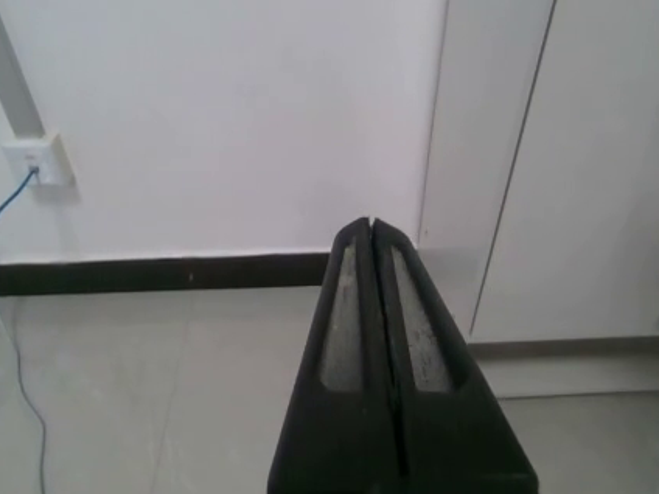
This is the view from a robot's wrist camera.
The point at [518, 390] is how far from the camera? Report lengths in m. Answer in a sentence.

I'd estimate 0.618 m.

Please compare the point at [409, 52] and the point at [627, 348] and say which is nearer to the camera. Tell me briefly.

The point at [409, 52], by the look of it.

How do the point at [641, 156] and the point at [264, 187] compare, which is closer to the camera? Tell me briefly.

Closer: the point at [641, 156]

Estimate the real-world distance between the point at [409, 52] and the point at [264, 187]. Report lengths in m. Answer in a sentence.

It comes to 0.236 m.

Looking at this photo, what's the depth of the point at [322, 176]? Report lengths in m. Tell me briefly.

Looks like 0.643 m.

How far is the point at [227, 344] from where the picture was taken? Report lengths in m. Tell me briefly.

Roughly 0.667 m.

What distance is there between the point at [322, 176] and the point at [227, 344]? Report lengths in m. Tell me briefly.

About 0.253 m apart.

